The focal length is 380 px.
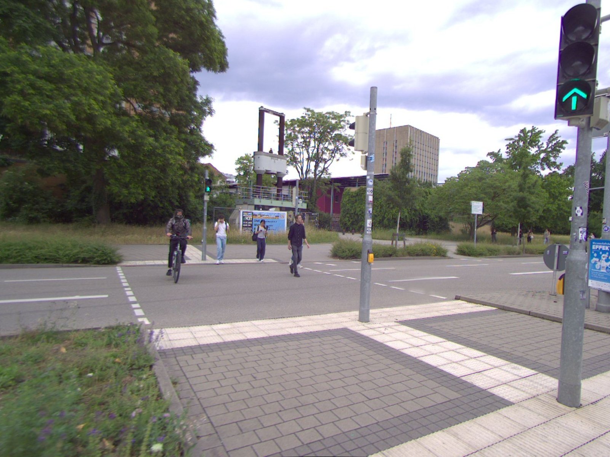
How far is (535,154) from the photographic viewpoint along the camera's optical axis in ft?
161

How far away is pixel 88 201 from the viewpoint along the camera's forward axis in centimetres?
2915

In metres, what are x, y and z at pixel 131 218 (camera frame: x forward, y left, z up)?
(29.61, 13.27, 0.74)

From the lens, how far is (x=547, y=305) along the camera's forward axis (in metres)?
6.93

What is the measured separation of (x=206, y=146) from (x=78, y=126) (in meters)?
8.52

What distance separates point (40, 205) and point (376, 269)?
25.3 m

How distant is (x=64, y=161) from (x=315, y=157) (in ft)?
127

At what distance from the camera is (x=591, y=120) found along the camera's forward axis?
2.91m

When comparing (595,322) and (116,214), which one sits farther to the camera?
(116,214)

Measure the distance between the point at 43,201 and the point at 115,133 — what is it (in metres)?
13.0

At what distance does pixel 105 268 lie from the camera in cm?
1225

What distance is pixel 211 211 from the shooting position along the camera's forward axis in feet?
113

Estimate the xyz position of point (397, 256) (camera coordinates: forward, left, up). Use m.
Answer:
(18.99, -4.75, -1.39)

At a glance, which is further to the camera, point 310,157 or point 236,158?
point 236,158

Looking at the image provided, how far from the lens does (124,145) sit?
19.2 m

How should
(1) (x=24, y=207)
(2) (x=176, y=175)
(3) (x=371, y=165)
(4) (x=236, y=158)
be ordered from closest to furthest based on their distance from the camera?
1. (3) (x=371, y=165)
2. (2) (x=176, y=175)
3. (1) (x=24, y=207)
4. (4) (x=236, y=158)

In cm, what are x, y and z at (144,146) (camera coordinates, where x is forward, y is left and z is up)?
(1978, 818, 402)

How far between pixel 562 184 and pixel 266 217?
4215cm

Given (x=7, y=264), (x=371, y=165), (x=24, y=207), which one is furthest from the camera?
(x=24, y=207)

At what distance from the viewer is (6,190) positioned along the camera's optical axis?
2632 cm

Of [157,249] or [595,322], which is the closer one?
[595,322]

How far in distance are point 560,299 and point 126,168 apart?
20.7 meters

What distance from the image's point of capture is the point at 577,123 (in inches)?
116
